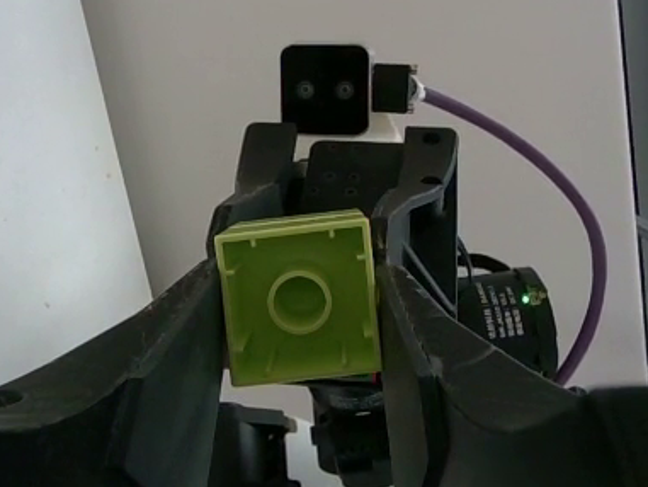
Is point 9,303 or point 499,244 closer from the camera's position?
point 9,303

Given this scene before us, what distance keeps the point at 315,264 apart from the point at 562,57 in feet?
2.111

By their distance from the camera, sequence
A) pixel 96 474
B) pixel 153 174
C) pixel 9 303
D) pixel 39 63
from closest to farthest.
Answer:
1. pixel 96 474
2. pixel 9 303
3. pixel 39 63
4. pixel 153 174

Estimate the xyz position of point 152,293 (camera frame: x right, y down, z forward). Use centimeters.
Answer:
(-19.3, 5.5, 75.6)

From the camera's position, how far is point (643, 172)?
160.20 inches

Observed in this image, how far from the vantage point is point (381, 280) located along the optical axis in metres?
0.134

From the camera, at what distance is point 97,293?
0.575m

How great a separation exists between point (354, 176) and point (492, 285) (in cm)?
9.0

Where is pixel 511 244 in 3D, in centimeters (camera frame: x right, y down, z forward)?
(21.4, 0.0, 75.6)

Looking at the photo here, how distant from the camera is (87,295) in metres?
0.555

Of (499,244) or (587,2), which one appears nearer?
(587,2)

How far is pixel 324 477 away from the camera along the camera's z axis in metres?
0.472

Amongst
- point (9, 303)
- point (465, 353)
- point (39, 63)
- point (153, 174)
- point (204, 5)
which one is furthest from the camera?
point (153, 174)

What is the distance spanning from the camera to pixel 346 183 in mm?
269

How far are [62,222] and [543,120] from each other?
495mm

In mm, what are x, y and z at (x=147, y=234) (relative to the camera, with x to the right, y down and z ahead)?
(-195, -11, 739)

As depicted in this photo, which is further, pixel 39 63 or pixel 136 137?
pixel 136 137

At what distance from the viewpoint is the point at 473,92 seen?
701mm

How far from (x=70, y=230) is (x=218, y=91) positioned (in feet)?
0.778

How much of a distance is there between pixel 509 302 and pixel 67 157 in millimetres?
402

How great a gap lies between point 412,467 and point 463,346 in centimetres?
1.8

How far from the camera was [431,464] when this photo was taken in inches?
2.94

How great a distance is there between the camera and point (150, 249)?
0.744m
